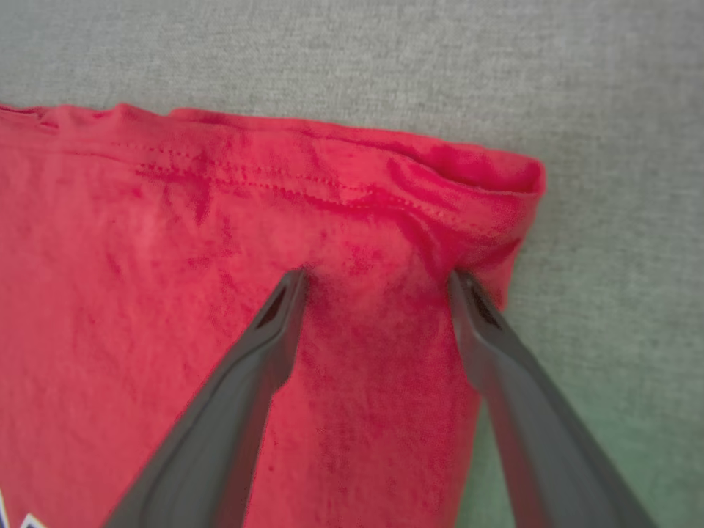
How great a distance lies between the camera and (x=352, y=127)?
0.106 metres

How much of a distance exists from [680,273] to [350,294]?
0.085 m

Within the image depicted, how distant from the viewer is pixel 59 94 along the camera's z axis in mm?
139

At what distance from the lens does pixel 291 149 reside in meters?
0.109

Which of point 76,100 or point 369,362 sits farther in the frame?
point 76,100

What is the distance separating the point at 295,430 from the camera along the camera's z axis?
0.102 meters

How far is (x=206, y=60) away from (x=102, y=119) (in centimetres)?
4.2

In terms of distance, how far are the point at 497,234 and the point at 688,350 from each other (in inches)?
2.14

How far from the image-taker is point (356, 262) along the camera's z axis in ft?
0.333

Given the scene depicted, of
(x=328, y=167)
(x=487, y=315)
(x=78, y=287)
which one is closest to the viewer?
(x=487, y=315)

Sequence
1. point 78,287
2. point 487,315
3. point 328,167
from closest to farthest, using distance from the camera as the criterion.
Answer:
point 487,315 → point 328,167 → point 78,287

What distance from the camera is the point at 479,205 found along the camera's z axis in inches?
3.53

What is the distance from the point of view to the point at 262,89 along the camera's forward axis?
0.116 m

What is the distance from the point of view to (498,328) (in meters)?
0.080

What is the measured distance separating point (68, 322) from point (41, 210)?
0.044 metres

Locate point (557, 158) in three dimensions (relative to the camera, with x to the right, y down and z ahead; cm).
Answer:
(5.5, -2.8, 9.2)

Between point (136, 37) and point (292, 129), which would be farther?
point (136, 37)

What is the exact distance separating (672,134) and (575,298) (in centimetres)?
5.0

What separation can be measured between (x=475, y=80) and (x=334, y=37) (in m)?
0.047

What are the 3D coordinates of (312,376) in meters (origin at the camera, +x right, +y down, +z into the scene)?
(-0.011, 0.032, 0.104)

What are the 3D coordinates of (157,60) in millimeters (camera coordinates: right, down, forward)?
(-69, -73, 128)

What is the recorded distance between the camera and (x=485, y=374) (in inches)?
3.01
